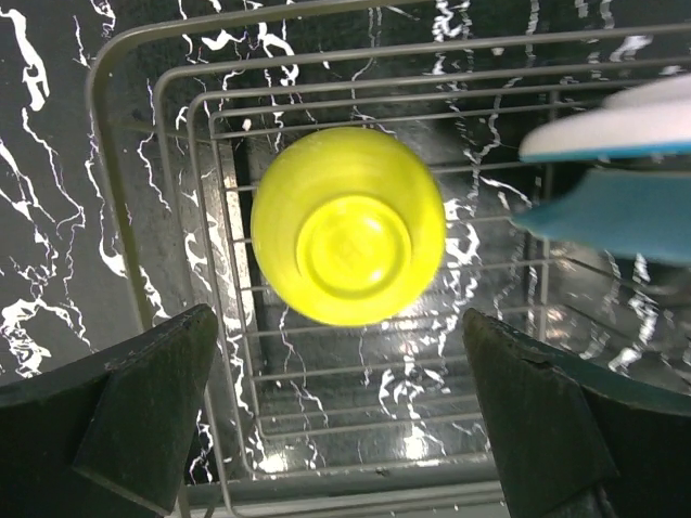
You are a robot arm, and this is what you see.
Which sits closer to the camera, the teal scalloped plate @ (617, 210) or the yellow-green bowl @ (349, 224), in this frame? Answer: teal scalloped plate
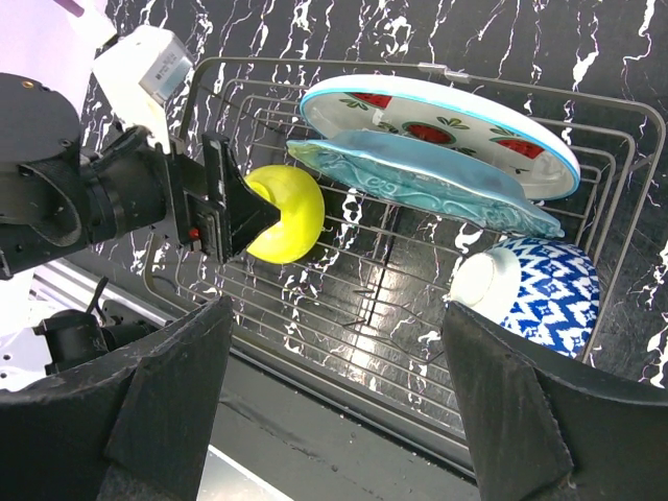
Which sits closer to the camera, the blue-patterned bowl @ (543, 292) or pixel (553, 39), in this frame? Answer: blue-patterned bowl @ (543, 292)
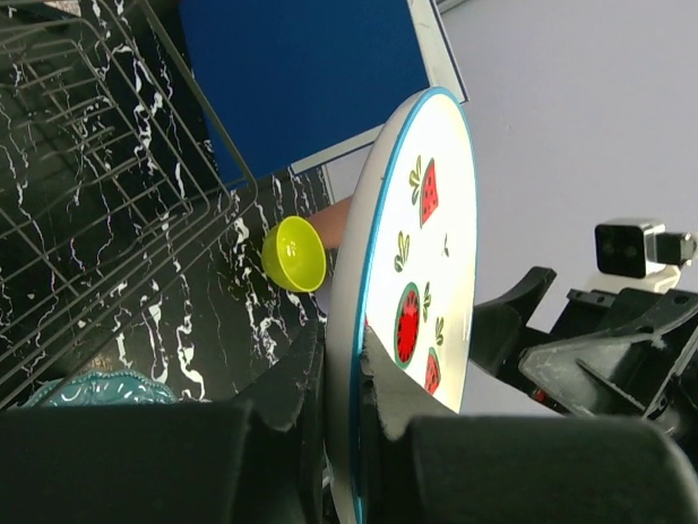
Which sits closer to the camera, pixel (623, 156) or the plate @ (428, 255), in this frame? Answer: plate @ (428, 255)
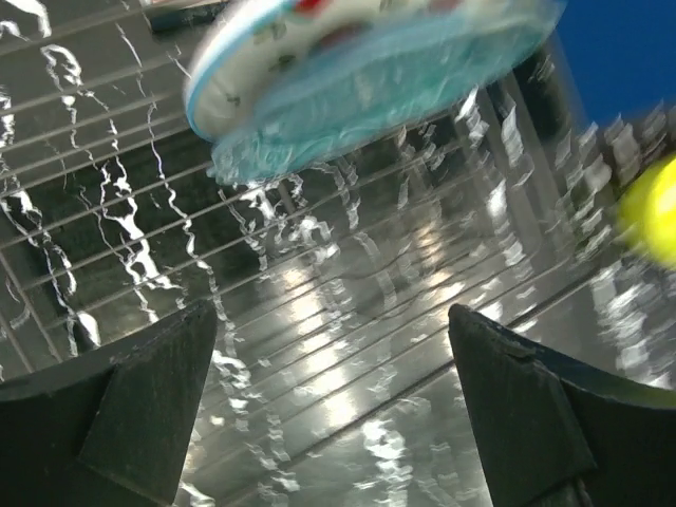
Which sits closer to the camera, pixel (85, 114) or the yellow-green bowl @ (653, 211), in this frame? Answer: pixel (85, 114)
